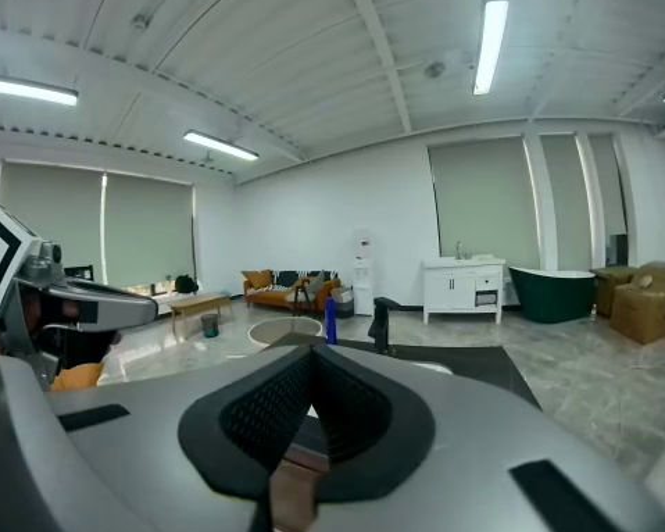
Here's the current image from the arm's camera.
**Question:** As seen in the photo, which lies farther from the camera: the spot at x=133, y=188 or the spot at x=344, y=50?
A. the spot at x=344, y=50
B. the spot at x=133, y=188
**Answer:** B

**Question:** Give me the depth of the spot at x=164, y=174.
A. 2.7 m
B. 1.5 m
C. 5.1 m
D. 9.4 m
**Answer:** A

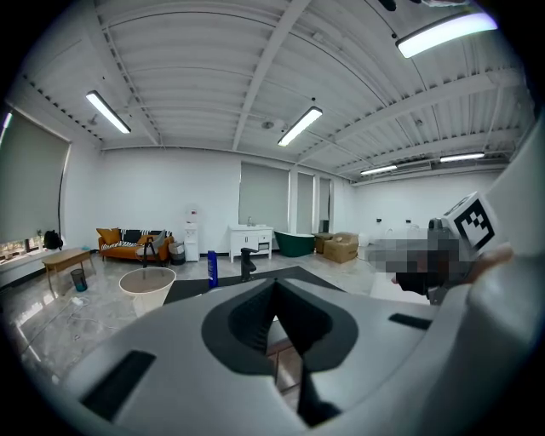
**Question:** As seen in the photo, which lies farther from the camera: the spot at x=349, y=169 or the spot at x=351, y=266?
A. the spot at x=349, y=169
B. the spot at x=351, y=266
**Answer:** A

**Question:** Give me the depth of the spot at x=214, y=166.
A. 5.2 m
B. 2.8 m
C. 9.6 m
**Answer:** B

